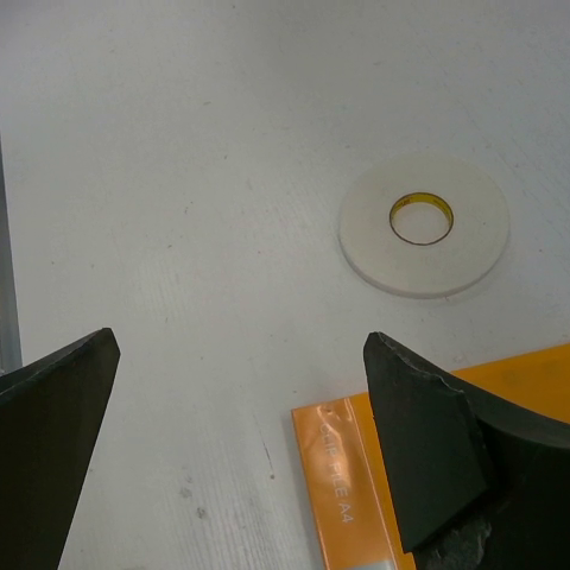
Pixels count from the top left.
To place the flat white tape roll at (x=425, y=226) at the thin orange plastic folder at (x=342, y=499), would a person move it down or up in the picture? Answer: Down
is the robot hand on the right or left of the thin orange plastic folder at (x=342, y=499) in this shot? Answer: Left
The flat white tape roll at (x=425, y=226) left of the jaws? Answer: No
